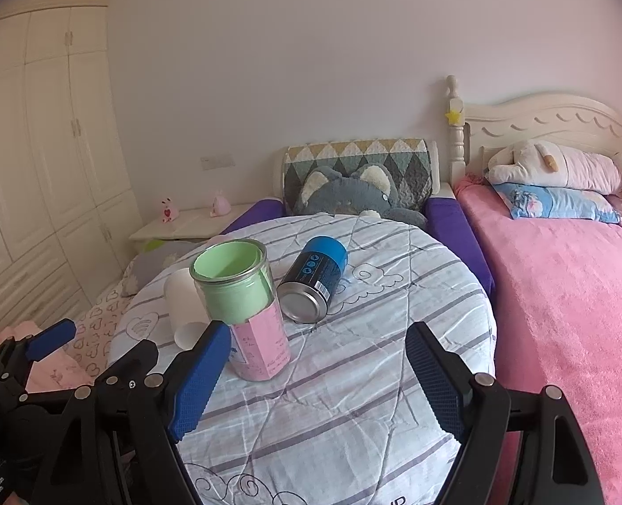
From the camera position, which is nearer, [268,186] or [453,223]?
[453,223]

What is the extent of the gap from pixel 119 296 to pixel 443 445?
5.305ft

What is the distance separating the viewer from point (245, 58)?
1161mm

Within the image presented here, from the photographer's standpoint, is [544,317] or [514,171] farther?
[514,171]

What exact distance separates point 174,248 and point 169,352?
1107 millimetres

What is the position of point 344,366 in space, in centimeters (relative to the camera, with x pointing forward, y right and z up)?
(25.0, 3.3, -11.2)

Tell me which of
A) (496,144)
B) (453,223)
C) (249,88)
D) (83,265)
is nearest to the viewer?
(453,223)

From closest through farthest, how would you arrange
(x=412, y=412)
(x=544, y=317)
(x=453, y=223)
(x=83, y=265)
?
(x=412, y=412) < (x=544, y=317) < (x=453, y=223) < (x=83, y=265)

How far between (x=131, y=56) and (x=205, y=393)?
2279 mm

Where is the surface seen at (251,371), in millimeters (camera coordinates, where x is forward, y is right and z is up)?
(243, -58, -115)

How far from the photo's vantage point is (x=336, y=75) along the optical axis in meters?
1.101

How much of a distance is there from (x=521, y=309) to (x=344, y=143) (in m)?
1.024

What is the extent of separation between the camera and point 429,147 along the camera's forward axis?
3.462 ft

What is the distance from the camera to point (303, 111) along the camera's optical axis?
1.240m

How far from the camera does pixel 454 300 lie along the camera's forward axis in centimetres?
30.5

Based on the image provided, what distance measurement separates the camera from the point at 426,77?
0.979m

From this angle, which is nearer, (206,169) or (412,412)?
(412,412)

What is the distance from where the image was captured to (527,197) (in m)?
0.768

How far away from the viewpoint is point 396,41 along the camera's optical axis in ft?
3.038

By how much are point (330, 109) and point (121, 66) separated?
1.689 meters

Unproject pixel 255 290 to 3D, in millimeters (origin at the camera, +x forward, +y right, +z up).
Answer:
(212, -44, -30)

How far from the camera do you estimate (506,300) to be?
511 millimetres

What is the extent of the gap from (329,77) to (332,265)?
1.157 meters
